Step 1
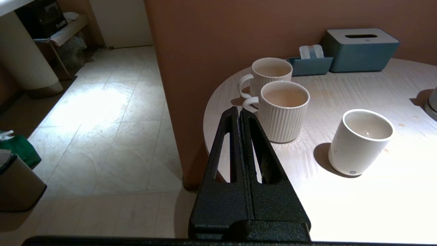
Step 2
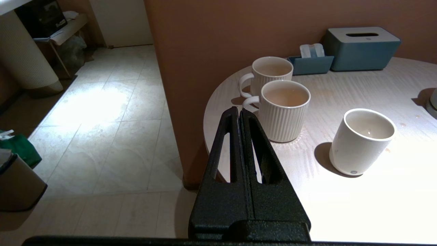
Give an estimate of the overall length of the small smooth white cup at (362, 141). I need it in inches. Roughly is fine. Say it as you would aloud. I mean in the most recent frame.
five inches

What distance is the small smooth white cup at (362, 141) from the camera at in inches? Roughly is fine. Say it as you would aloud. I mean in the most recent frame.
thirteen inches

